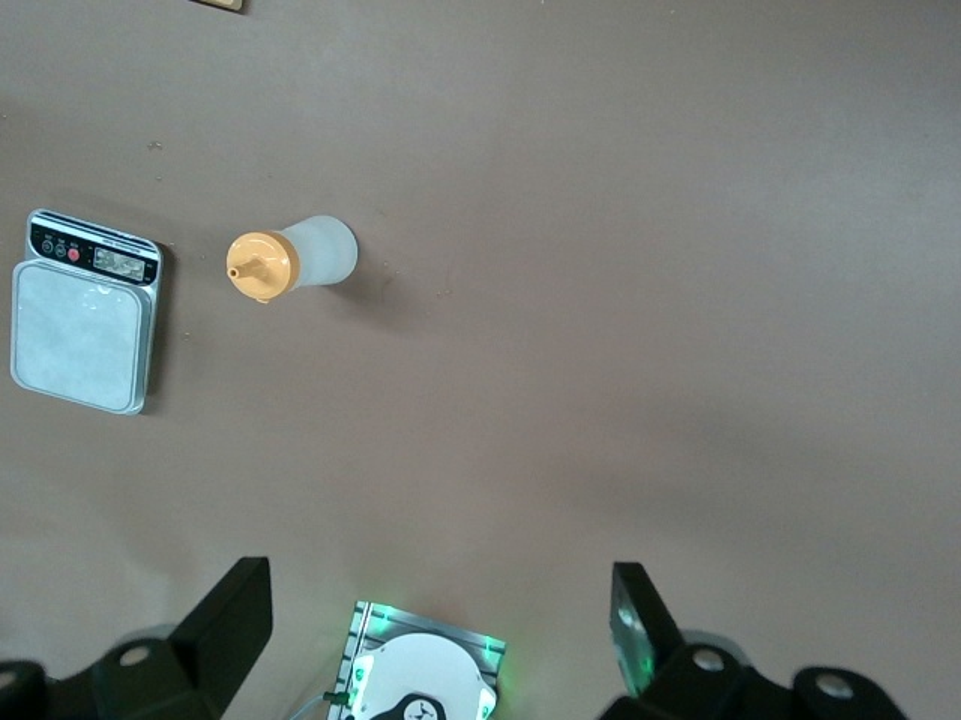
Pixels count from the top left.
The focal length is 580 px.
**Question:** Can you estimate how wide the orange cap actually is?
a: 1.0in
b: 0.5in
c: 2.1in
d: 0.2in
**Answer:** c

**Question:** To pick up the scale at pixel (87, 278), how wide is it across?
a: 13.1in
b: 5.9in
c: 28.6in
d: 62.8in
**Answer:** b

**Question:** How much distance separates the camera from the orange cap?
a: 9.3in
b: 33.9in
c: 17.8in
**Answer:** c

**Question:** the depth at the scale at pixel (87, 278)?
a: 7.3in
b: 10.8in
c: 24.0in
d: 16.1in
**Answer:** c

